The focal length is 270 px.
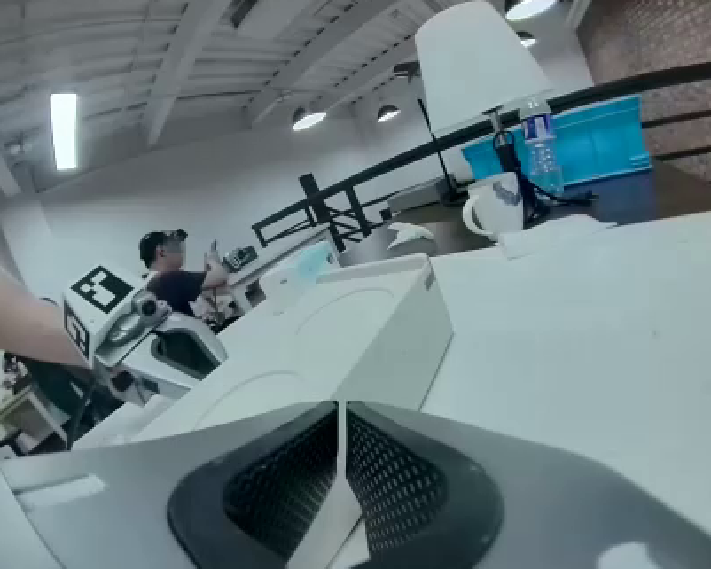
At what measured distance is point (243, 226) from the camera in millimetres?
4078

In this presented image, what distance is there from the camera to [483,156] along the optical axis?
59.1 cm

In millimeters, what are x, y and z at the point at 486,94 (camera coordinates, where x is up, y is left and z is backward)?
(324, -231, -379)

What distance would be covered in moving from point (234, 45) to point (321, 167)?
9.365 feet

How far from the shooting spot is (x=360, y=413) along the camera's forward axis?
95 millimetres

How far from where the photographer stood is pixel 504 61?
336 millimetres

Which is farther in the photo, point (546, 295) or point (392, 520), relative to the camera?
point (546, 295)

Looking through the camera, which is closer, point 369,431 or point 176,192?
point 369,431

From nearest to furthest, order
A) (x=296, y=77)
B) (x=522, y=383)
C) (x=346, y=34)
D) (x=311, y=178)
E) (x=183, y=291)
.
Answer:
(x=522, y=383), (x=183, y=291), (x=346, y=34), (x=296, y=77), (x=311, y=178)

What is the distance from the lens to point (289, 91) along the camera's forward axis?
382.2 cm

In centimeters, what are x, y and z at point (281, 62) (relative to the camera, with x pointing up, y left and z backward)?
(339.3, 109.7, -326.2)

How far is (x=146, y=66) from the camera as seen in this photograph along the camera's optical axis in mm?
2021

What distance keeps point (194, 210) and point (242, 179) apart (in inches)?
39.09

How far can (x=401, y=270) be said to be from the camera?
0.226 meters

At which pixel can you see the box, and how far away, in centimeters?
[318, 337], 18.2 centimeters

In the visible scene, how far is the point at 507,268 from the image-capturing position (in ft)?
1.012

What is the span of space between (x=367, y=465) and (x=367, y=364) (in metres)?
0.060

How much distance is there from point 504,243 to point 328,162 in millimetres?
5486
